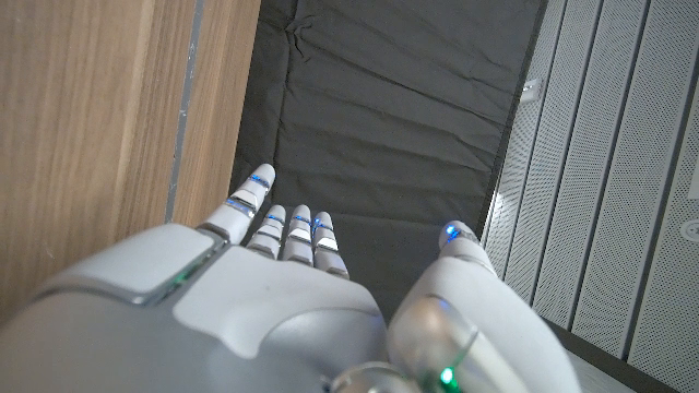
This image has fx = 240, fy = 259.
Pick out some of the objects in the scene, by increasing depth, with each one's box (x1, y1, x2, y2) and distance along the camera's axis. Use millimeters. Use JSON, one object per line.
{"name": "brown wooden panel", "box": [174, 0, 260, 225], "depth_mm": 342}
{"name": "black fabric curtain", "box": [232, 0, 544, 321], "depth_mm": 707}
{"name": "perforated metal panel", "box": [533, 0, 645, 329], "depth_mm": 1164}
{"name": "perforated metal panel", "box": [505, 0, 600, 302], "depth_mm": 1323}
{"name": "perforated metal panel", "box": [485, 0, 566, 277], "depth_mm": 1516}

